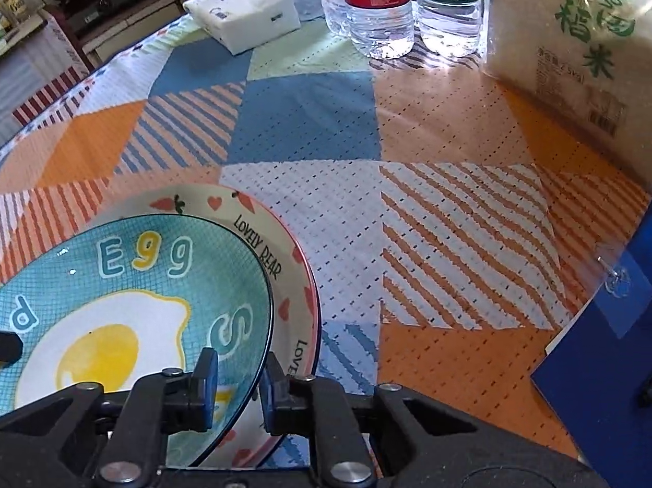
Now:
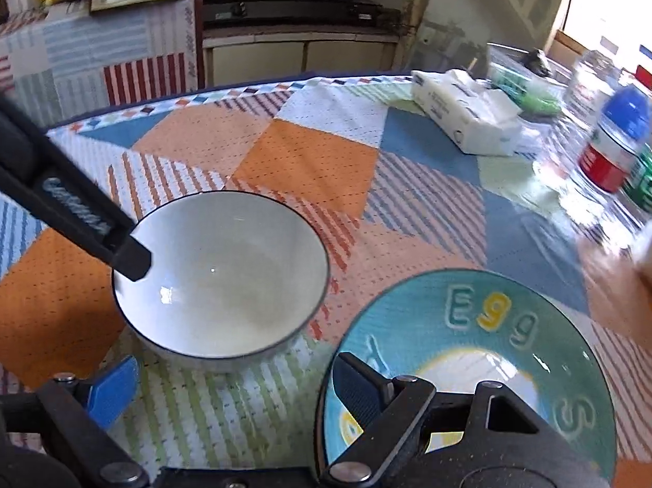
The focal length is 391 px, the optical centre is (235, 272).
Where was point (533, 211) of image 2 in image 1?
[310, 73]
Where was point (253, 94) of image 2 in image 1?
[65, 102]
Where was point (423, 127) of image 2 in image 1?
[203, 50]
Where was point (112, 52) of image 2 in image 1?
[13, 97]
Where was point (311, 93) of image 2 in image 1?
[108, 74]
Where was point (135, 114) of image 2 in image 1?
out of view
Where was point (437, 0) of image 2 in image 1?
out of view
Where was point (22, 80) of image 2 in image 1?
out of view
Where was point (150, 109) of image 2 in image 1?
out of view
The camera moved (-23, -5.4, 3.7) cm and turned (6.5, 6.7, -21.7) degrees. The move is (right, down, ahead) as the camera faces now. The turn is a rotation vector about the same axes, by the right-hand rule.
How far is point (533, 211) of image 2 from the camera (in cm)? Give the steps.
In image 1: (310, 73)
Lens distortion: too large to triangulate
Depth by eye ≈ 32.6 cm
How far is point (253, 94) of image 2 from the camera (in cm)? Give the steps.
In image 1: (65, 102)
Lens distortion: too large to triangulate
Depth by eye ≈ 46.3 cm
